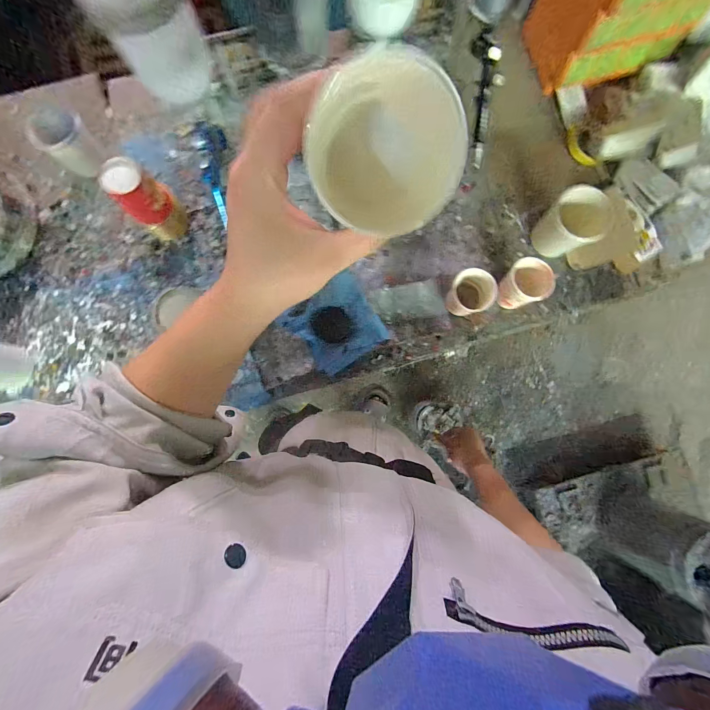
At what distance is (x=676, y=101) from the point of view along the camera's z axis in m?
0.547

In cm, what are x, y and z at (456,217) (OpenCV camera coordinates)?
(19.0, -25.8, 60.2)

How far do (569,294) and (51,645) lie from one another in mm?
749

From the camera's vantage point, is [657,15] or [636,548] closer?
[657,15]

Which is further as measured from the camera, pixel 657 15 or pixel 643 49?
pixel 643 49

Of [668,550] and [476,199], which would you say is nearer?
[476,199]

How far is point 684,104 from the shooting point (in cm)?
54.0

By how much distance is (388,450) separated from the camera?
16.96 inches

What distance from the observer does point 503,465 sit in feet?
5.100

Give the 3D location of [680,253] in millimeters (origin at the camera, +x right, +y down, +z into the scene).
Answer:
(583, -183, 576)

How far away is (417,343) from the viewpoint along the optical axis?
0.590 meters

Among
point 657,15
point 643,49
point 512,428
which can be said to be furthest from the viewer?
point 512,428

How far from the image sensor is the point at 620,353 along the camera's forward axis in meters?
1.630

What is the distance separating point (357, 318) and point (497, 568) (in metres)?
0.401

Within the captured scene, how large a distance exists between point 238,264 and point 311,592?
213 mm

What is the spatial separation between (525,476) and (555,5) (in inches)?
62.71

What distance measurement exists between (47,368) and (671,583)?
183.0 centimetres

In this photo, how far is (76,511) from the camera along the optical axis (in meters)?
0.217

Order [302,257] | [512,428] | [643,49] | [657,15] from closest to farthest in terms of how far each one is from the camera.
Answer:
[302,257]
[657,15]
[643,49]
[512,428]

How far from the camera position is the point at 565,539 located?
1334mm

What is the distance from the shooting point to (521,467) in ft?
5.038

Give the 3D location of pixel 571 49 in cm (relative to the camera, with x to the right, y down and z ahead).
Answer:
(35.4, -49.9, 52.6)

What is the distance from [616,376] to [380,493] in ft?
6.234
